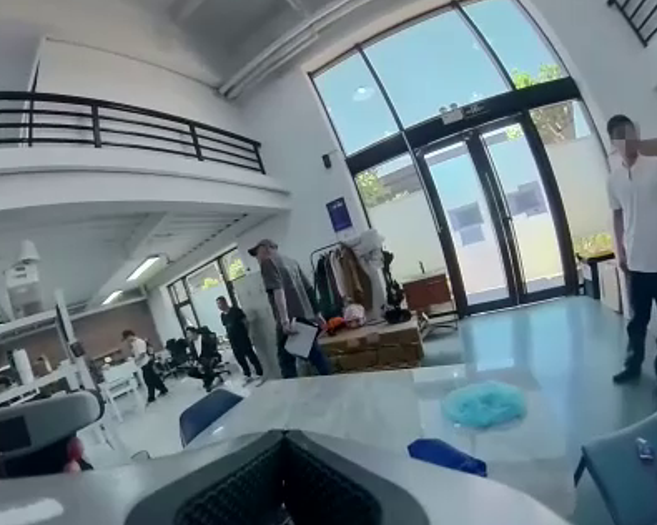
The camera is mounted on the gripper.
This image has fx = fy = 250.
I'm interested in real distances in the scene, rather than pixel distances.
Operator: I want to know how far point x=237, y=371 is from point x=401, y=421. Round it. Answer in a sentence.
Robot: In the real scene, point x=237, y=371 and point x=401, y=421 are separated by 15 ft, point to point.
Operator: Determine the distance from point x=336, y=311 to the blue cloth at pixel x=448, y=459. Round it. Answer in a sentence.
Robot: Going straight from point x=336, y=311 to the blue cloth at pixel x=448, y=459 covers 9 ft.
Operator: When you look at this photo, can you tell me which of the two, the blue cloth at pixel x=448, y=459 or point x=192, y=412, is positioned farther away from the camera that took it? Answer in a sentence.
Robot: Out of the blue cloth at pixel x=448, y=459 and point x=192, y=412, the one further from the camera is point x=192, y=412.
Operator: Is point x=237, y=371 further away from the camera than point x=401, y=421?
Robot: yes
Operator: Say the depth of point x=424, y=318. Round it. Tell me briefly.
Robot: Along the camera's viewing axis, point x=424, y=318 is 8 ft out.
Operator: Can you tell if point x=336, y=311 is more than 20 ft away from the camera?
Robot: no
